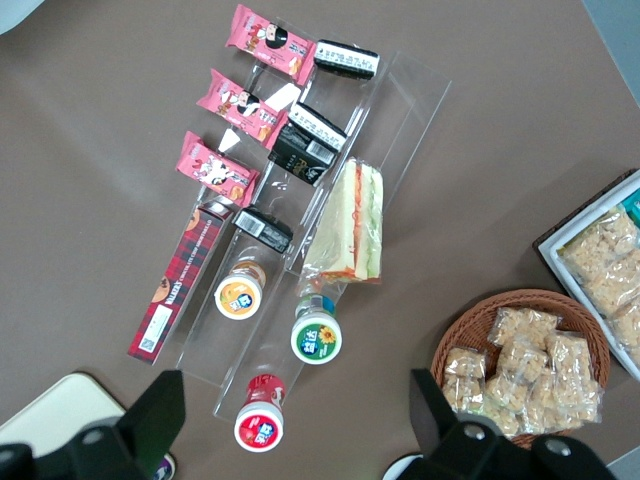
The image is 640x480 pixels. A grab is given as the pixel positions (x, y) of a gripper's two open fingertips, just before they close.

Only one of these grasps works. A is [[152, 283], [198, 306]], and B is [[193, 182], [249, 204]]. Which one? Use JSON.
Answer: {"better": "A", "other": "misses"}

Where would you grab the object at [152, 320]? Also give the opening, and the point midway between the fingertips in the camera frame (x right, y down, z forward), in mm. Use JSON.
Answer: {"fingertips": [[162, 272], [201, 292]], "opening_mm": 62, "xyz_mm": [-202, 59, 546]}

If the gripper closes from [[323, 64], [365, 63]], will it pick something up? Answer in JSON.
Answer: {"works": false, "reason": "too_narrow"}

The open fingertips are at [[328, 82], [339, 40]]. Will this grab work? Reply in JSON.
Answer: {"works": true}

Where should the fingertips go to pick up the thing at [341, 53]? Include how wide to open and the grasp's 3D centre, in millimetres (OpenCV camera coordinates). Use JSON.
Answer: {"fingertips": [[340, 85], [348, 42]], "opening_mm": 51, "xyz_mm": [24, -214, 465]}

